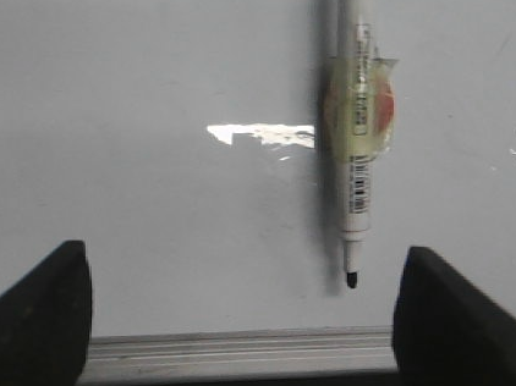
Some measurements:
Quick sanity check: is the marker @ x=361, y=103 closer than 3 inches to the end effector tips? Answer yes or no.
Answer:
No
